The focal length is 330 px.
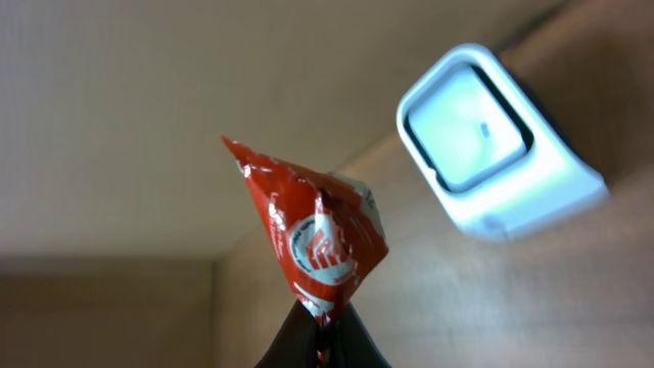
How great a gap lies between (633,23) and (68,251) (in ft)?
3.053

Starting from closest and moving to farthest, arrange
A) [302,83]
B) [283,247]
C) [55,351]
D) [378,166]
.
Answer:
[283,247], [302,83], [378,166], [55,351]

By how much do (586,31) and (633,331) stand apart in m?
0.212

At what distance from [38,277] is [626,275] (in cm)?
99.5

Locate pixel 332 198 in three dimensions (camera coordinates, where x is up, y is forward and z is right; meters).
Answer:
(-0.003, 0.071, 0.002)

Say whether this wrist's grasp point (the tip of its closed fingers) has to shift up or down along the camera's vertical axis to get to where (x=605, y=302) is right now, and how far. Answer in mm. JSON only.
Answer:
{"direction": "down", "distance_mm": 44}

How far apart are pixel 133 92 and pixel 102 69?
0.108ft

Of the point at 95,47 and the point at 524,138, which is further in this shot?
the point at 95,47

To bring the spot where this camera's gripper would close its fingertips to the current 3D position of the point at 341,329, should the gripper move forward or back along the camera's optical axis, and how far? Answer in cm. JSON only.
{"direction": "back", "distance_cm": 2.7}

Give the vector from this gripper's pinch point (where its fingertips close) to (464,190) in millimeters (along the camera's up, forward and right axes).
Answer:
(29, 147, 103)

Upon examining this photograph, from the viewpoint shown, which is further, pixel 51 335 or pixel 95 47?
pixel 51 335

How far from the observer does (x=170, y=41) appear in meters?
0.250

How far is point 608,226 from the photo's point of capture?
0.725 feet

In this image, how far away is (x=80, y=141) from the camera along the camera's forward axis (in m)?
0.350

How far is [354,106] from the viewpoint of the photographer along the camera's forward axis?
35.3 centimetres

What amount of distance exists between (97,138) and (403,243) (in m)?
0.349

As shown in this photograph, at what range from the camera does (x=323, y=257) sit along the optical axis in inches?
2.62

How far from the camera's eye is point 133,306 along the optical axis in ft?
2.670

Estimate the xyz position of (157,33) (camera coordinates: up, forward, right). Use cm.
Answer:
(11.0, 24.2, -12.2)

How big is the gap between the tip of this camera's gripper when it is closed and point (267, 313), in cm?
56.6

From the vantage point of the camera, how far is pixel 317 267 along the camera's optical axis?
6.7 centimetres

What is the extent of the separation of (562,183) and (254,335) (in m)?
0.599

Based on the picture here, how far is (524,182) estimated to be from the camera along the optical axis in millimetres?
213

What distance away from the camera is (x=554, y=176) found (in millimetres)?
202

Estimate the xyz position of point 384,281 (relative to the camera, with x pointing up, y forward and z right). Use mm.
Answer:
(-114, 382, 70)

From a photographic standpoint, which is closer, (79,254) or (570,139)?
(570,139)

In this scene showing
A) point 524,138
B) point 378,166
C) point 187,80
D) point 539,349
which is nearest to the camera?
point 524,138
